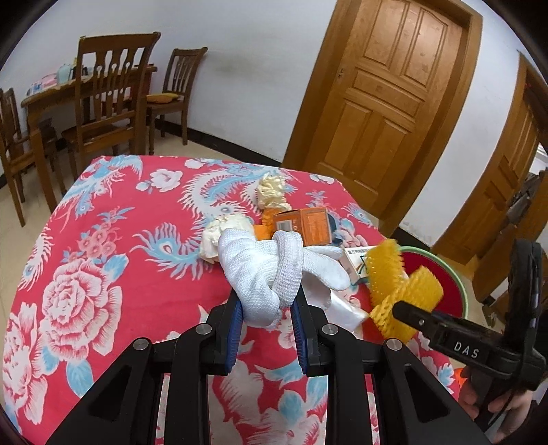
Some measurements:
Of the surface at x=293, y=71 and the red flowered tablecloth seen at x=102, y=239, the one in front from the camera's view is the red flowered tablecloth seen at x=102, y=239.
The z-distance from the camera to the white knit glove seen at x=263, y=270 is four inches.
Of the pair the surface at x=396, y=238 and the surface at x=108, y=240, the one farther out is the surface at x=396, y=238.
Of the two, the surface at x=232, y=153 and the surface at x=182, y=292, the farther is the surface at x=232, y=153.
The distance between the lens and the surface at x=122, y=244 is eight inches.
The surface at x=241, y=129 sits sixty inches from the camera.
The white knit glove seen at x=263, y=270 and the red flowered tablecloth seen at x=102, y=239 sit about nine inches from each other.
